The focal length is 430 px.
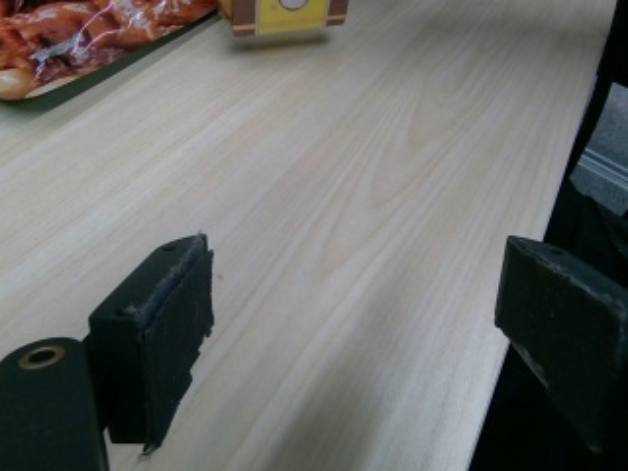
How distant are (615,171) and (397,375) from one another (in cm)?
134.4

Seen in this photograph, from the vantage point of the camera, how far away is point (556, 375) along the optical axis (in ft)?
0.259

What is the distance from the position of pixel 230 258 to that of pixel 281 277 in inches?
0.77

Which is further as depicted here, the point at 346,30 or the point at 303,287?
the point at 346,30

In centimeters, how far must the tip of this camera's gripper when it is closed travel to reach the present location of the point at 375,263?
5.1

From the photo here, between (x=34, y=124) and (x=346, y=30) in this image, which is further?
(x=346, y=30)

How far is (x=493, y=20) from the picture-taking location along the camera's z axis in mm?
283

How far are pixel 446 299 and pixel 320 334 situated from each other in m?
0.051

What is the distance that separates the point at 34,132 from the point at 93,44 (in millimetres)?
51

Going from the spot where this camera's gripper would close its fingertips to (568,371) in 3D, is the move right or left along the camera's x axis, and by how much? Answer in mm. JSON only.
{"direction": "right", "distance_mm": 35}

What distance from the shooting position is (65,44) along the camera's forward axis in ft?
0.606

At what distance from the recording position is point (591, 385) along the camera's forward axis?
0.230 feet

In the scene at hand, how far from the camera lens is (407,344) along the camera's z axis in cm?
14.7

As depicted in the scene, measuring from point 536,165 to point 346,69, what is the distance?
0.356 ft

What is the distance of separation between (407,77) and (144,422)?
21.5 centimetres

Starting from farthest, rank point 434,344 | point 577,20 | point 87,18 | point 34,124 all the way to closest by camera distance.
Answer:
point 577,20 > point 87,18 > point 34,124 > point 434,344

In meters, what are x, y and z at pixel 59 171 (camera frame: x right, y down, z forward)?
(-0.095, -0.024, 0.160)

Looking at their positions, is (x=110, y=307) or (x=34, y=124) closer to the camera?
(x=110, y=307)

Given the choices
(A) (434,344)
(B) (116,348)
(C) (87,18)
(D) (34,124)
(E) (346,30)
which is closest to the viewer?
(B) (116,348)

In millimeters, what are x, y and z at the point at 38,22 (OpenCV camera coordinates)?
(-120, -93, 185)

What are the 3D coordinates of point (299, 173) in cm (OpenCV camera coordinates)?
(-0.6, -2.6, 18.0)

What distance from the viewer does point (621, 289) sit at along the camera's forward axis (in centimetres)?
7.3

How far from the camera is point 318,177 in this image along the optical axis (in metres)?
0.180

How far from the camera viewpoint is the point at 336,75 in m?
0.220

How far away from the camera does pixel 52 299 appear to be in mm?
134

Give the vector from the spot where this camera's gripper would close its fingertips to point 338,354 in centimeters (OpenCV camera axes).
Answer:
(-0.3, 3.2, 2.7)

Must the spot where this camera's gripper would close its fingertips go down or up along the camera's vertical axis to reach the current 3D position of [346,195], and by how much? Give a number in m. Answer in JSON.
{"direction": "up", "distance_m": 0.024}
